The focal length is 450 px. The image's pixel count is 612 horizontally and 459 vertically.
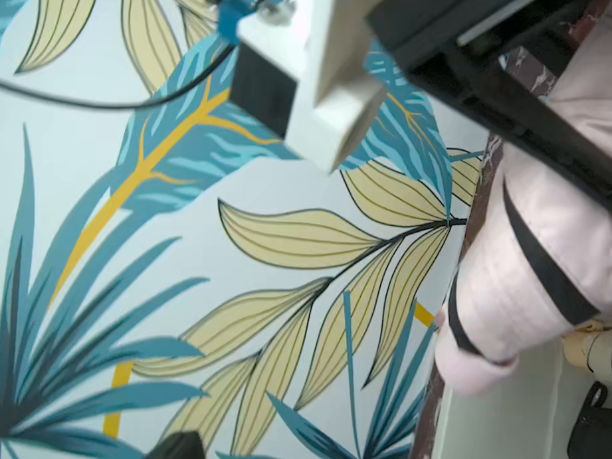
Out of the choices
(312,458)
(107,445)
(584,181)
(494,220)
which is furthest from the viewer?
(312,458)

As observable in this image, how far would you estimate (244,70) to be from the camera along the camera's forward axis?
15.4 cm

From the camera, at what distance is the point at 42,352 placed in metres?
0.576

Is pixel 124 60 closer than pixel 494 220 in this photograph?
No

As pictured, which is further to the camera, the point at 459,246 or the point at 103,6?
the point at 459,246

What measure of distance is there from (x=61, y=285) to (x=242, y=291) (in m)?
0.190

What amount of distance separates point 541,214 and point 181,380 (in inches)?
21.87

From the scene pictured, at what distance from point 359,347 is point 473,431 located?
12.25 inches

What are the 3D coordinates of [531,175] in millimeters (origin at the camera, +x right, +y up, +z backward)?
(65, 14, -117)

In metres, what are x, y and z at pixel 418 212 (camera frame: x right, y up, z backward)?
(0.175, 0.023, -0.665)

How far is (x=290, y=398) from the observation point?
62.7cm

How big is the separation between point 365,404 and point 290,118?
0.567 metres

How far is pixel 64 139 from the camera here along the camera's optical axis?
0.582m

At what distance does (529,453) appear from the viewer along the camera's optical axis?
0.346m

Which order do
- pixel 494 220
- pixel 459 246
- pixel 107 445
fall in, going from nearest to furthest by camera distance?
pixel 494 220 < pixel 107 445 < pixel 459 246

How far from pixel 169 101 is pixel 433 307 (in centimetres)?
44.9

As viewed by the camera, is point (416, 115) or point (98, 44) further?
point (416, 115)

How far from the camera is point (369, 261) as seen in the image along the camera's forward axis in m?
0.649

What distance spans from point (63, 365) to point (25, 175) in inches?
7.85

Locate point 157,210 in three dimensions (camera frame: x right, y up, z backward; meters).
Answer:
(-0.168, 0.023, -0.599)

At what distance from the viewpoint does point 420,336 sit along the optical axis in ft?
2.177

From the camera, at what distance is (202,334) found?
23.90 inches

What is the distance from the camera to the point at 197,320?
0.607 metres
